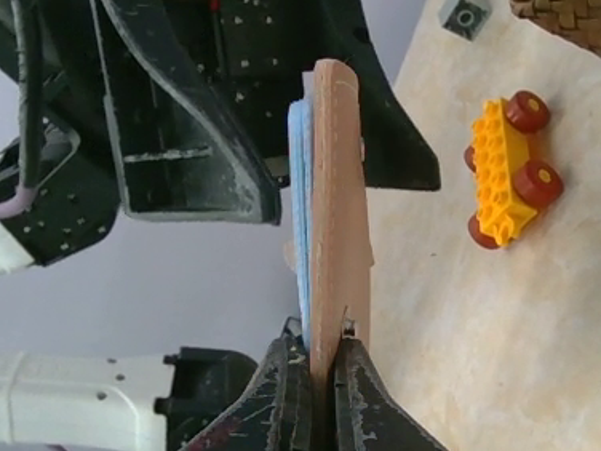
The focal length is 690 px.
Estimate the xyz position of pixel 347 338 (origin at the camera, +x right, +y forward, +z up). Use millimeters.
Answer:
(9, 134, -22)

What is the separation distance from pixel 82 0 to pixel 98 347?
0.553 metres

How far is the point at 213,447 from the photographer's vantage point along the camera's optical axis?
88 mm

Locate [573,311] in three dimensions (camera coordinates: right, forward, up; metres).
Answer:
(0.143, 0.353, -0.045)

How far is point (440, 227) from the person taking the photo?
0.544m

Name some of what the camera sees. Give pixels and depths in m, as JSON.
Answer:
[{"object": "tan cover", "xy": [336, 189], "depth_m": 0.125}]

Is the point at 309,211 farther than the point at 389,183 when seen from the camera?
No

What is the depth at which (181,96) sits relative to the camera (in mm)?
234

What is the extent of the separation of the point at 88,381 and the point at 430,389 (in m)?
0.240

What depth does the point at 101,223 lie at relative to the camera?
0.382m

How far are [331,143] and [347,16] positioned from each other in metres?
0.185

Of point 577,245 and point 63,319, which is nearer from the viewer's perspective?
point 577,245

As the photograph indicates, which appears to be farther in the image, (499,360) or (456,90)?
(456,90)

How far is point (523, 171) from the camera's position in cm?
40.3

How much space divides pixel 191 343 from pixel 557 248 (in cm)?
54.3

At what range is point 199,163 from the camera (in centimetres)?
24.8

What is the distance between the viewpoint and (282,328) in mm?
847

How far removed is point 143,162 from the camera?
269 mm
